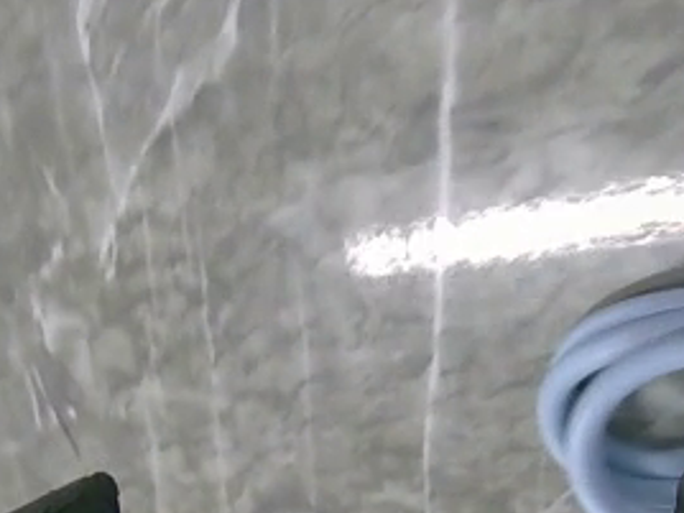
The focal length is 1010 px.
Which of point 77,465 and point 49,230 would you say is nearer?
point 49,230

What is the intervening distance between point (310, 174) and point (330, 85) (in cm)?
2.5

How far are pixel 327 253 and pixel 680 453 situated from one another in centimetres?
10.3

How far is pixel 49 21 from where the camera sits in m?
0.284

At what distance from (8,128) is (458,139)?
0.481 feet

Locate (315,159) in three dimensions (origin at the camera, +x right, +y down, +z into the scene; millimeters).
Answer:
(-6, -24, 257)

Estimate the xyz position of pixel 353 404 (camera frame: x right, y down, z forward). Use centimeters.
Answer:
(0.3, 4.3, 28.6)

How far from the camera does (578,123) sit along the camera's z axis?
216mm

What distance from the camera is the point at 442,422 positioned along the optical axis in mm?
271

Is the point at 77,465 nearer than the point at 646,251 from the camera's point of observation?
No

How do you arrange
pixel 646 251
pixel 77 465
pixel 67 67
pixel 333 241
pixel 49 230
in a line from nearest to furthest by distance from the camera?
pixel 646 251
pixel 333 241
pixel 67 67
pixel 49 230
pixel 77 465

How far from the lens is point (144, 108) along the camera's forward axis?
0.917ft

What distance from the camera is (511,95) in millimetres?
222

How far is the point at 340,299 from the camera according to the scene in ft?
0.892

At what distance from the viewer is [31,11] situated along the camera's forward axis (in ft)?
0.937

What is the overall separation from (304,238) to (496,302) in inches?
2.17

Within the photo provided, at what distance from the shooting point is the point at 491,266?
0.797ft

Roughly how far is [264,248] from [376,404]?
0.053 m

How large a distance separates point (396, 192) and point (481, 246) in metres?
0.025

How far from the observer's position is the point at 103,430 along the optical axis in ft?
1.159

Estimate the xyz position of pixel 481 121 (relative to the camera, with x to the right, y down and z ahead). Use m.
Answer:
(0.031, -0.030, 0.228)

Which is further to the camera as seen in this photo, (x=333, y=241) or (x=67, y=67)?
(x=67, y=67)

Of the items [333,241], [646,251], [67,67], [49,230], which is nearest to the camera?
[646,251]
